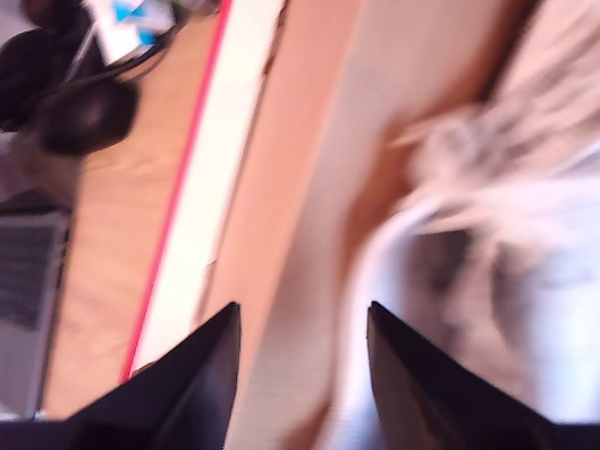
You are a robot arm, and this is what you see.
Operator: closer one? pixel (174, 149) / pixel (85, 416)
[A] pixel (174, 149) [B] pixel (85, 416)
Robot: B
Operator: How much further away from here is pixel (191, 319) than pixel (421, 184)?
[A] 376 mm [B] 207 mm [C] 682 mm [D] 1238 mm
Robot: B
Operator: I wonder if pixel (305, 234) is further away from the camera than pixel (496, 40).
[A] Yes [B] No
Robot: B
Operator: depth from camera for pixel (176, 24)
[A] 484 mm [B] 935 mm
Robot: A
